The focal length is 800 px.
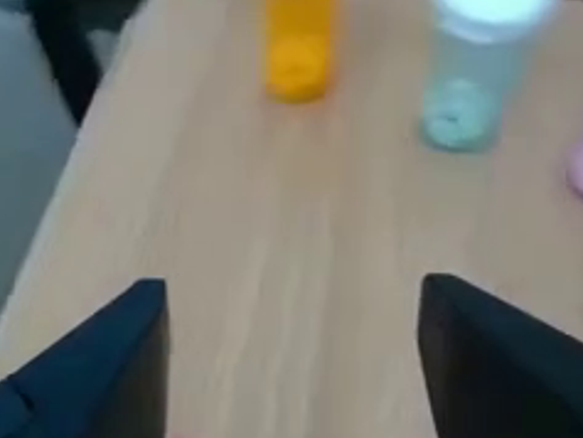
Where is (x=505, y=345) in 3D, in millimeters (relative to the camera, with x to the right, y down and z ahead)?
(22, 13, 85)

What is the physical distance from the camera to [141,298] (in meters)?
0.097

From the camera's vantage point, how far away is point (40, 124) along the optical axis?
139.4 centimetres

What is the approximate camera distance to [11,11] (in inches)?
59.81

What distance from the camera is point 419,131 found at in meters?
0.239

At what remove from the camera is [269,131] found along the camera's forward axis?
0.240 meters

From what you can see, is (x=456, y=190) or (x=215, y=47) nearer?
(x=456, y=190)

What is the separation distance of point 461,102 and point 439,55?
1.6 cm

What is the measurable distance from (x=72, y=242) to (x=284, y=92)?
0.255 ft

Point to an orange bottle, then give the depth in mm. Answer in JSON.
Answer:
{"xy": [301, 3], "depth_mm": 210}

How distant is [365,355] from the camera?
210 mm

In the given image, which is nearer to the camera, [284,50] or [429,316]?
[429,316]

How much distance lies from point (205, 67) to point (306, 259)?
0.073 m

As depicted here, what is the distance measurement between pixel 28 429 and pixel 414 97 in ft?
0.645

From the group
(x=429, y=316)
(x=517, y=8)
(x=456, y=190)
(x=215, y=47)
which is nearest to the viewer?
(x=429, y=316)

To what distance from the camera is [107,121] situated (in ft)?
0.796

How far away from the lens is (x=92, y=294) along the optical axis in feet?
0.719

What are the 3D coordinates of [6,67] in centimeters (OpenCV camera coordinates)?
(-54.3, -28.7, 145.6)
